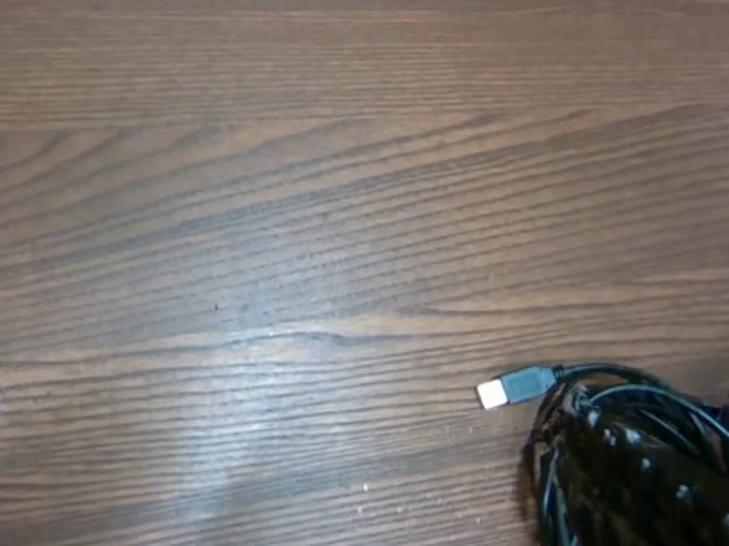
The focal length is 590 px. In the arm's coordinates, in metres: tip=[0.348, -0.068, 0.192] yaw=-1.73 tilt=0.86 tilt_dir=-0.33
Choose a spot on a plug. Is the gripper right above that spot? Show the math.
Plug: at (518, 385)
Where the gripper would land: (200, 449)
Gap right in the picture ≈ 0.171 m
Gap up in the picture ≈ 0.034 m
Picture right, in the arm's axes = (cos(yaw), sin(yaw)) = (cos(-1.73), sin(-1.73)) = (-0.159, -0.987)
Picture up, in the arm's axes = (-sin(yaw), cos(yaw)) = (0.987, -0.159)
Move = gap right · picture right + gap up · picture up = 0.171 · (-0.159, -0.987) + 0.034 · (0.987, -0.159) = (0.006, -0.174) m
Goal = tip + move = (0.348, -0.068) + (0.006, -0.174) = (0.354, -0.242) m
Length of the move = √(0.006² + (-0.174)²) = 0.174 m
Lined up (within 0.02 m)? 0.174 ≥ 0.02, so no
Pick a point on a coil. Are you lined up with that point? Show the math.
Coil: at (685, 408)
Where the gripper would land: (200, 449)
Gap right in the picture ≈ 0.251 m
Gap up in the picture ≈ 0.021 m
Picture right, in the arm's axes = (cos(yaw), sin(yaw)) = (cos(-1.73), sin(-1.73)) = (-0.159, -0.987)
Picture up, in the arm's axes = (-sin(yaw), cos(yaw)) = (0.987, -0.159)
Move = gap right · picture right + gap up · picture up = 0.251 · (-0.159, -0.987) + 0.021 · (0.987, -0.159) = (-0.019, -0.251) m
Goal = tip + move = (0.348, -0.068) + (-0.019, -0.251) = (0.329, -0.319) m
Length of the move = √((-0.019)² + (-0.251)²) = 0.252 m
Lined up (within 0.02 m)? 0.252 ≥ 0.02, so no
